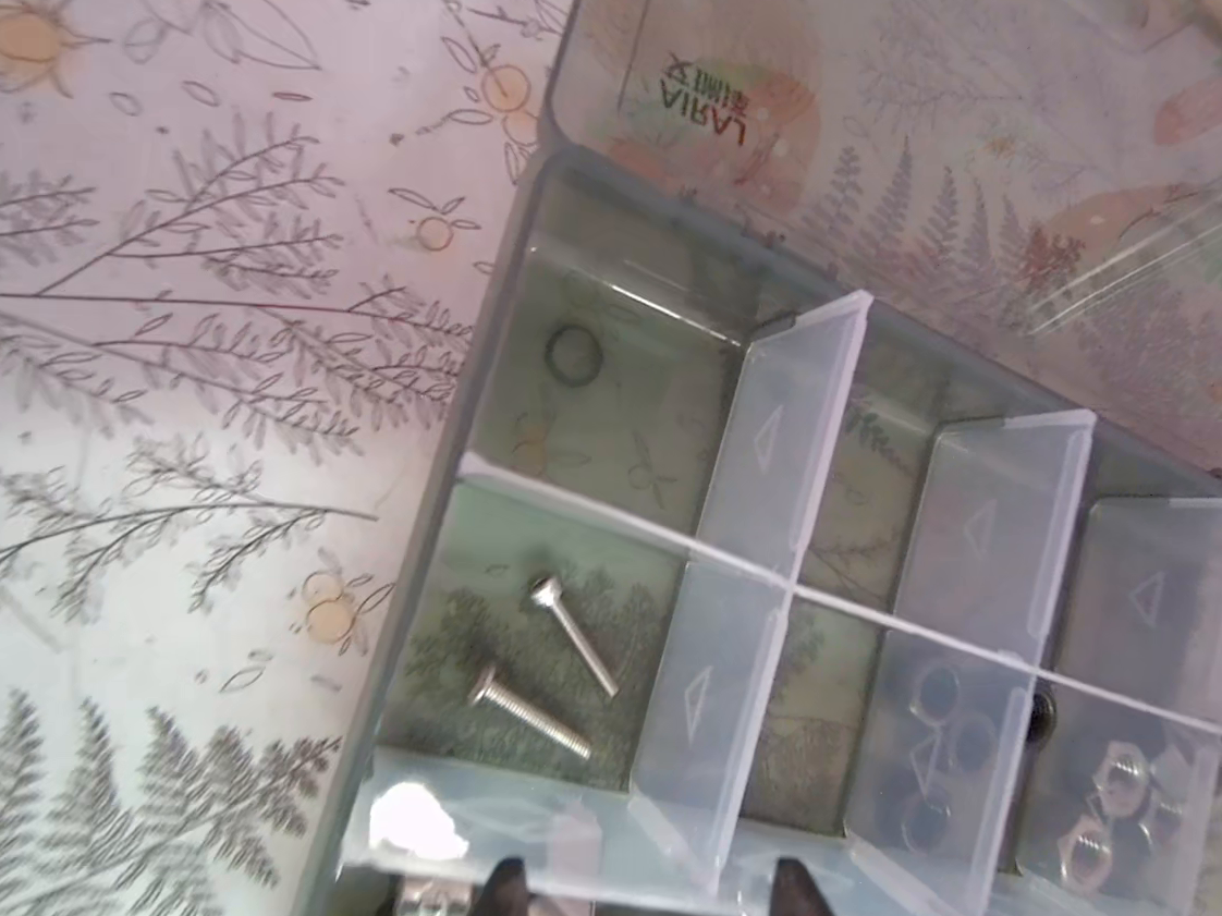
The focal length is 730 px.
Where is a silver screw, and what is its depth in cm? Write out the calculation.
Location: (542, 595)
Opposite edges: (537, 581), (610, 672)
Size in pixels = sqrt((610 - 537)^2 + (672 - 581)^2) = 117 px
Physical size ≈ 3.0 cm
Distance = focal length * physical size / size in pixels = 730 * 3.0 / 117 = 18.7 cm
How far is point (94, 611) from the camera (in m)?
0.158
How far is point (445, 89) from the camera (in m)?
0.183
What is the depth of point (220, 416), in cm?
16.6
